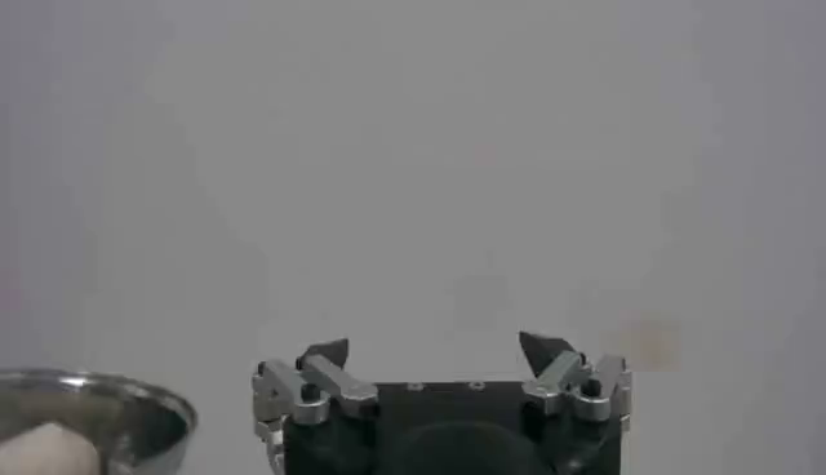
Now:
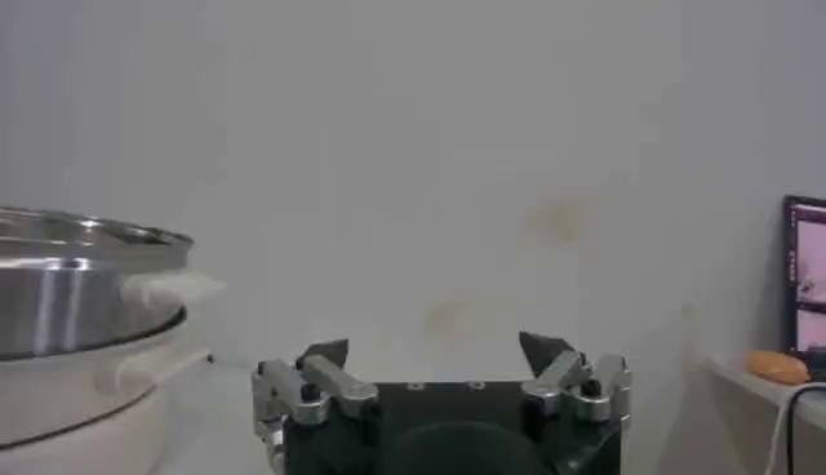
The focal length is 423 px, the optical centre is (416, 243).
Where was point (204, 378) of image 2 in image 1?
out of view
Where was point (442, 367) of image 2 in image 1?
out of view
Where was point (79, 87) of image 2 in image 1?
[102, 201]
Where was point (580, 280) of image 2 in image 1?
[677, 415]
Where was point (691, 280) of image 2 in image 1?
out of view
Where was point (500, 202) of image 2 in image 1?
[566, 317]
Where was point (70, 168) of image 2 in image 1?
[86, 287]
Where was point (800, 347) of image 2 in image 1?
out of view
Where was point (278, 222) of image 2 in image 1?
[304, 346]
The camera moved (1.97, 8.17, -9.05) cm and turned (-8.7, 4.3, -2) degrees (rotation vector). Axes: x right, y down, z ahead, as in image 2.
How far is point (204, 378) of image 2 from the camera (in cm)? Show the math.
Same point in image 1: out of view, so can't triangulate
Estimated depth ≈ 62.0 cm
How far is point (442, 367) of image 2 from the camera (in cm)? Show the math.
Same point in image 1: out of view, so can't triangulate
Estimated depth ≈ 66.0 cm
